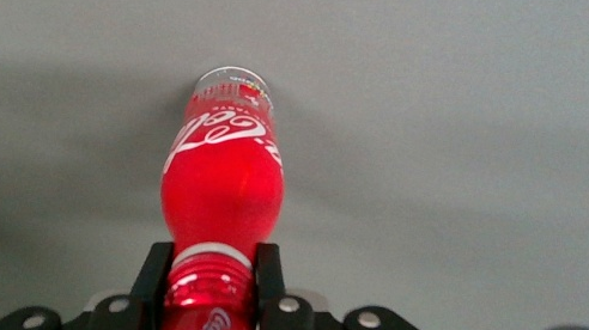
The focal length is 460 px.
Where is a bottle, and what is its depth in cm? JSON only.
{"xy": [223, 170], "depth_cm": 18.1}
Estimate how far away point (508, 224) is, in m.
0.332
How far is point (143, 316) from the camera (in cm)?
10.9
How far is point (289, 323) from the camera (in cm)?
10.1
